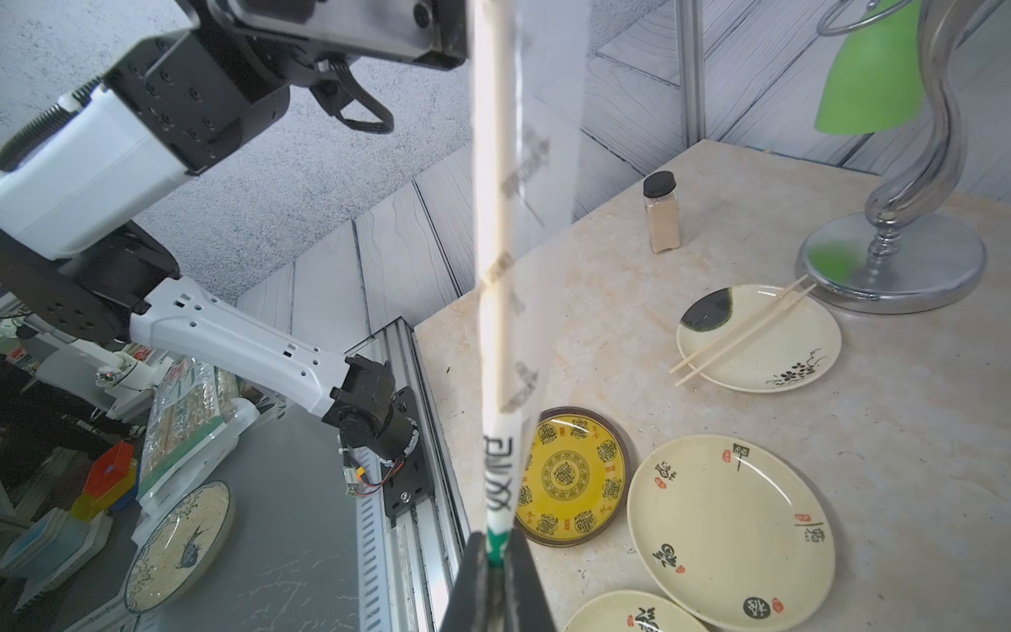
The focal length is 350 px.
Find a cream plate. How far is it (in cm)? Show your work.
Location: (728, 525)
Edges: (664, 589), (799, 478)
Size in pixels = sqrt((799 - 664)^2 + (589 - 478)^2) = 175 px
Physical size ≈ 14.7 cm
Depth = focal length * physical size / size in pixels = 350 * 14.7 / 175 = 29.4 cm
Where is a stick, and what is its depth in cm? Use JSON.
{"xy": [760, 312], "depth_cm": 42.2}
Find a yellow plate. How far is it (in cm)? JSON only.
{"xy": [574, 488], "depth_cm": 38.6}
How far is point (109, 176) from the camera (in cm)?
23.6
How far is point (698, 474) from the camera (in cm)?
34.6
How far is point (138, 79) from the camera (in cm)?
20.4
